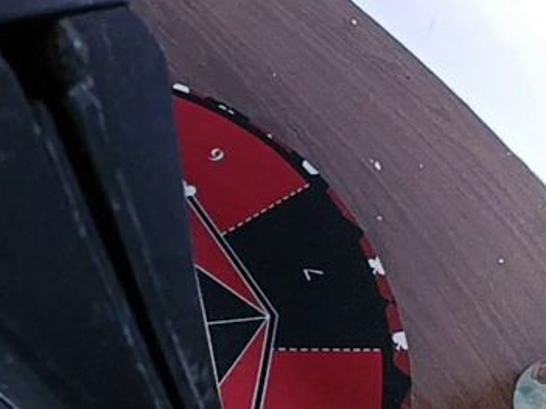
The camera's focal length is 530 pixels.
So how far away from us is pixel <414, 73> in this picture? ~0.552 m.
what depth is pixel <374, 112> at ~0.493 m.
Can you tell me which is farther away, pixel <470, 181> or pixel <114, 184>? Pixel <470, 181>.
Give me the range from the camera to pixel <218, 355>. ~0.317 m.
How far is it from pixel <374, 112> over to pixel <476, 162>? ~0.115 m.
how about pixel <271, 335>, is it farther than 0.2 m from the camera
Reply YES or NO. YES.
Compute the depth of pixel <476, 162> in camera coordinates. ~0.500 m.
